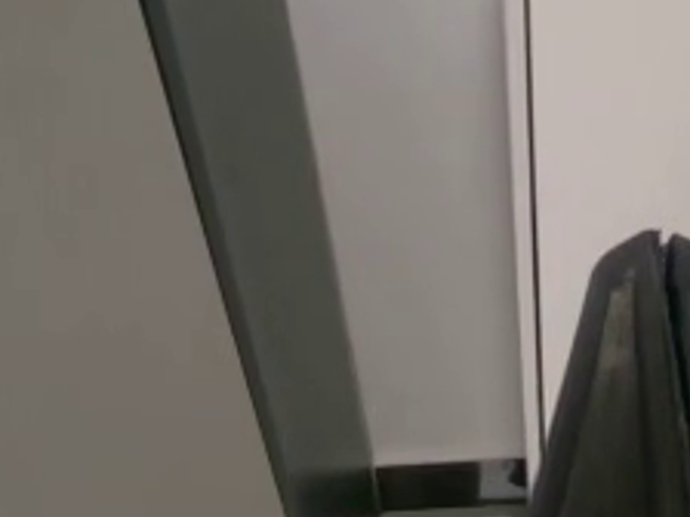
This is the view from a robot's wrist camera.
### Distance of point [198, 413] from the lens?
73.1 cm

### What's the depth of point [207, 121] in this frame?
61.5 cm

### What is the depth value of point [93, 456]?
76.5 cm

